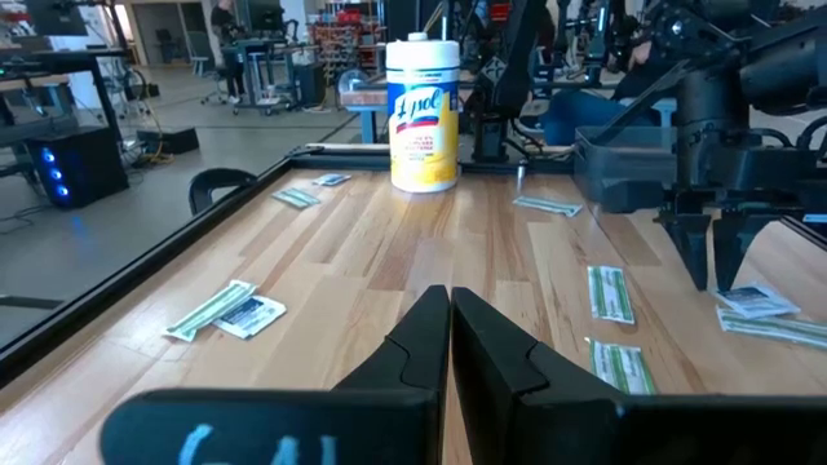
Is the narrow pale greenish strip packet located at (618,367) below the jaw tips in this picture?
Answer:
Yes.
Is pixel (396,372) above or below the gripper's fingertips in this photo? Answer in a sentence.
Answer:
In the photo, pixel (396,372) is below the gripper's fingertips.
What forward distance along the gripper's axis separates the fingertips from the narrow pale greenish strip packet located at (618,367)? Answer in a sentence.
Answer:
For the fingertips to be even with the narrow pale greenish strip packet located at (618,367), the arm must advance 0.164 meters.
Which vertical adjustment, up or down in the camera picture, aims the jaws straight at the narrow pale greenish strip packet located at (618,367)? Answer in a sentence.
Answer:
In my own camera frame, to point at the narrow pale greenish strip packet located at (618,367) I have to go down.
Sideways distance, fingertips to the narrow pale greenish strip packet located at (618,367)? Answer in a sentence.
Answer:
Taken left-right from the claw, the narrow pale greenish strip packet located at (618,367) is located 0.140 meters right.
